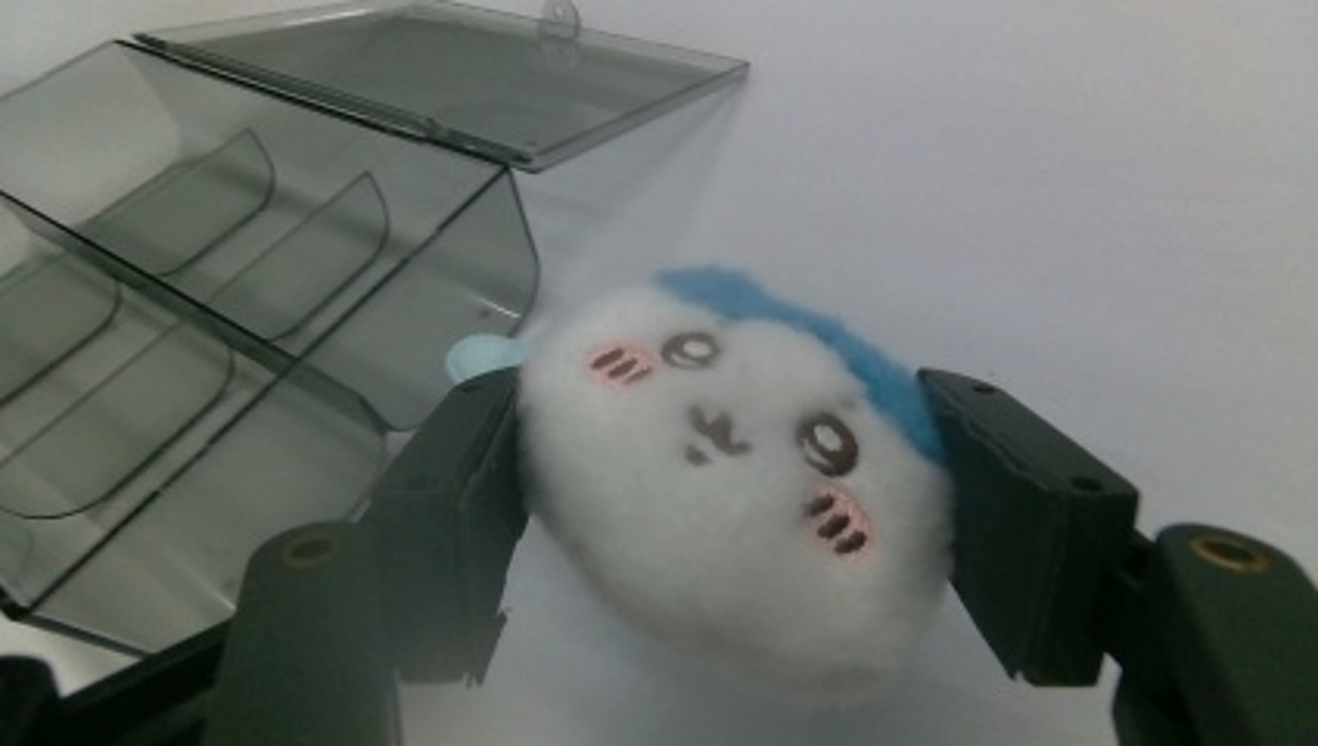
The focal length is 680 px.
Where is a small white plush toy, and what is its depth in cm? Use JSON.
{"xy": [732, 467], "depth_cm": 7.6}
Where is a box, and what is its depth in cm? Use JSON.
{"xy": [234, 296], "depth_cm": 20.4}
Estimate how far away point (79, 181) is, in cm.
23.5
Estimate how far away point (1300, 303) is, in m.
0.164
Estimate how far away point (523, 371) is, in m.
0.093
